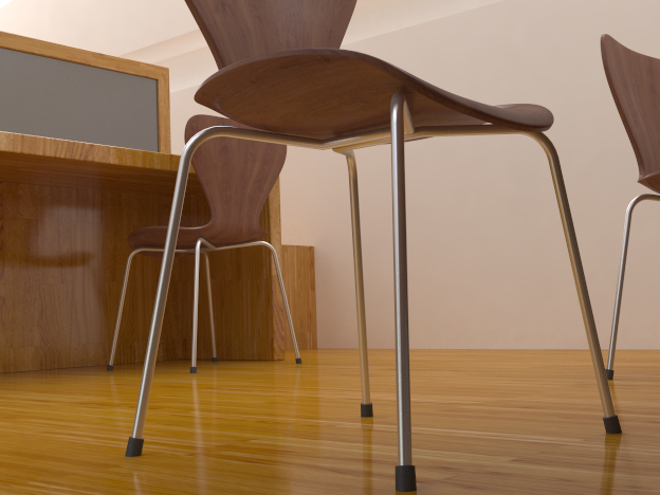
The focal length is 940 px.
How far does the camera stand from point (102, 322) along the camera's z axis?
2958 mm

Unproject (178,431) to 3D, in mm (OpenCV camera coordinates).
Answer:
(-197, 239, 1210)

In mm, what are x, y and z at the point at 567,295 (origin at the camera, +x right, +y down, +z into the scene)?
(780, 159, 3107)

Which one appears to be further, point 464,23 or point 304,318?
point 304,318

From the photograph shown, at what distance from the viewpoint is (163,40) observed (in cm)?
449

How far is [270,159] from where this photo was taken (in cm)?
270

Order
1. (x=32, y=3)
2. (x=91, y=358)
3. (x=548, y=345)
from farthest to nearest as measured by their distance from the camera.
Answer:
(x=32, y=3) > (x=548, y=345) > (x=91, y=358)

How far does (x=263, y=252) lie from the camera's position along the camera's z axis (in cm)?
295

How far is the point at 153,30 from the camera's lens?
14.9 ft

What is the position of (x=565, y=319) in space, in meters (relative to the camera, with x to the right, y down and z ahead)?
(0.77, 0.24, 3.11)

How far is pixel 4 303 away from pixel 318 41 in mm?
1787

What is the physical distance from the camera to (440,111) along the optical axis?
39.4 inches

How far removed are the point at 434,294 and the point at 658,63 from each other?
4.89 ft

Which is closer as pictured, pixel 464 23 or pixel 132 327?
pixel 132 327

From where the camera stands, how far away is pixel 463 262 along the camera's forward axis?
3.37 meters

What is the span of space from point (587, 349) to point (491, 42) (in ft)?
3.66

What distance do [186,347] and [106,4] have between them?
236 centimetres

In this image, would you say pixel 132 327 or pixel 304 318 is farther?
pixel 304 318

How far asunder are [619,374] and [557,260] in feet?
4.01

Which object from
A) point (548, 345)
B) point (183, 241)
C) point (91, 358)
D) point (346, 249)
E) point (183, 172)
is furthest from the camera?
point (346, 249)

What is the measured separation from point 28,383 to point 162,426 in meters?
1.07

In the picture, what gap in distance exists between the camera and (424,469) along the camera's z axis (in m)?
0.87

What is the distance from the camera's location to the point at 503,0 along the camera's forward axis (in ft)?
10.8
